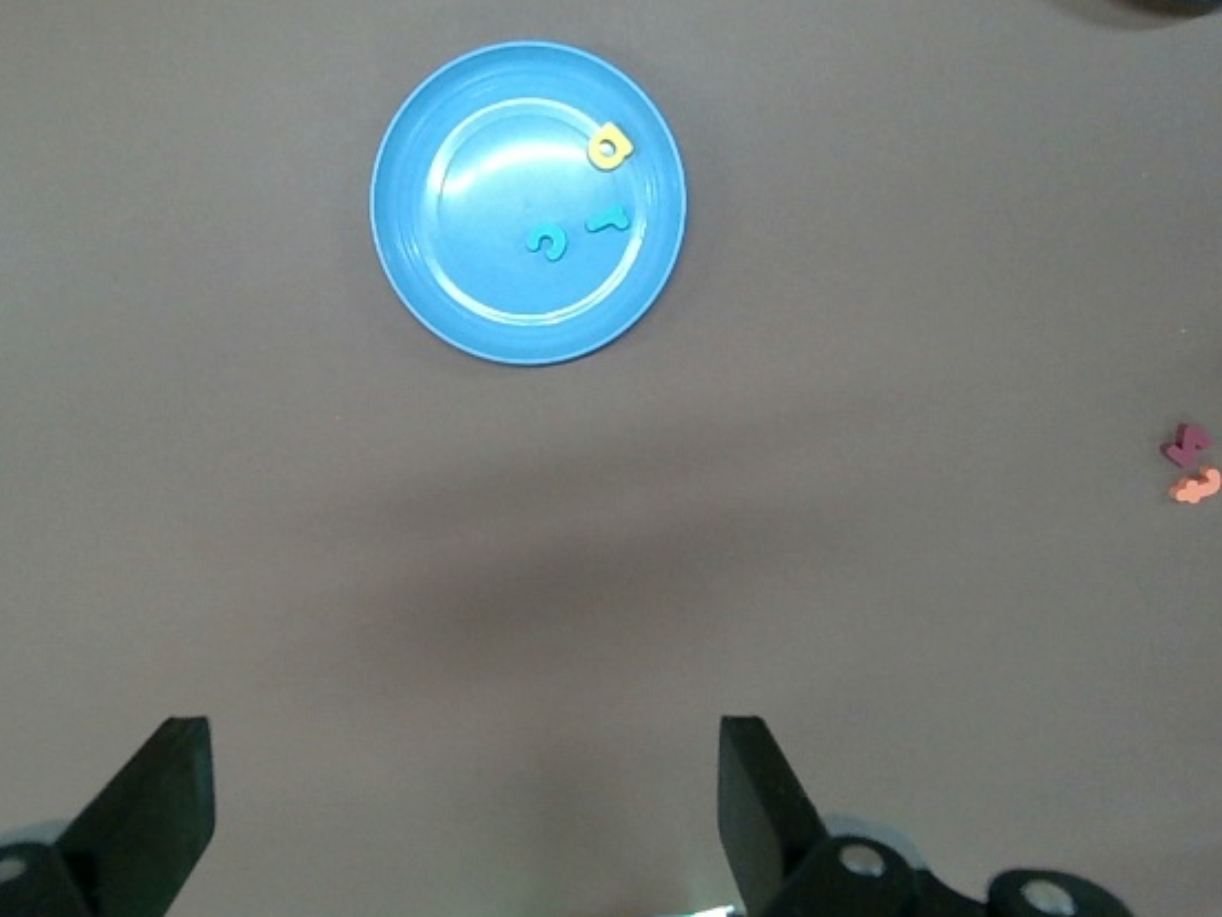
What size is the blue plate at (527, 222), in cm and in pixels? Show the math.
True size ≈ 19.8 cm
Edges: (527, 43), (527, 364)
Size in the image = 364 - 43 = 321 px
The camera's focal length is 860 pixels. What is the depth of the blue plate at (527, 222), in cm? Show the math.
Depth = focal length × true size / size in the image = 860 × 19.8 / 321 = 53.0 cm
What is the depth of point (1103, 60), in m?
0.54
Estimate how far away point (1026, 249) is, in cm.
55.7
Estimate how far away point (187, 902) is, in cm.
65.8
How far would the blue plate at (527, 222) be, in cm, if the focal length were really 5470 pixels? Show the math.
Depth = focal length × true size / size in the image = 5470 × 19.8 / 321 = 337.4 cm
